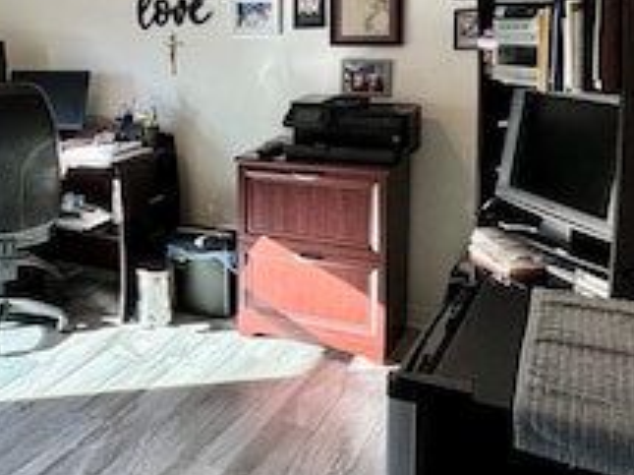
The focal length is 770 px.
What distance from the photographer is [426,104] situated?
10.8ft

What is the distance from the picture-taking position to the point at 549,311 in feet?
5.00

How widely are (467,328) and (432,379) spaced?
0.84 ft

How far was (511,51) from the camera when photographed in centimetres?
261

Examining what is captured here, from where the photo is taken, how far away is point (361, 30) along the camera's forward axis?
10.7 ft

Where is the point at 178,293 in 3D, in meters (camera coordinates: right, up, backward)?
(-0.63, -0.25, -3.51)

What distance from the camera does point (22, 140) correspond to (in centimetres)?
280

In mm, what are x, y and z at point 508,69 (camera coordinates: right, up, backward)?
(562, 540, -2629)

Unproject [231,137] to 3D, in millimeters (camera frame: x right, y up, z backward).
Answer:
(-399, 463, -3576)

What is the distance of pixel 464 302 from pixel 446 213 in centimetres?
185

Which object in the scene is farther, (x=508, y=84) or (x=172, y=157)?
(x=172, y=157)

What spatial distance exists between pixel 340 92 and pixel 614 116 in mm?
1154

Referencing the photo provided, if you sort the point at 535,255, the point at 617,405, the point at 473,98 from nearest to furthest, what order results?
the point at 617,405 → the point at 535,255 → the point at 473,98

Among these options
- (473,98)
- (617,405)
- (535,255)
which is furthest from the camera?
(473,98)

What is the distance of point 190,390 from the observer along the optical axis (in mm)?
2836

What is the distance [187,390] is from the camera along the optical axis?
2.83 m

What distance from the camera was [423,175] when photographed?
133 inches

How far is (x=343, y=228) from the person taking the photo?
3096 millimetres

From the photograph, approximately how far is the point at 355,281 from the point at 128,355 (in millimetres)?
923

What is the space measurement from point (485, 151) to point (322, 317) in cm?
87

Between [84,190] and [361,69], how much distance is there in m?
1.33

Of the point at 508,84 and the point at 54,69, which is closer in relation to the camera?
the point at 508,84

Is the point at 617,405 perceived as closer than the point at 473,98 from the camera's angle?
Yes
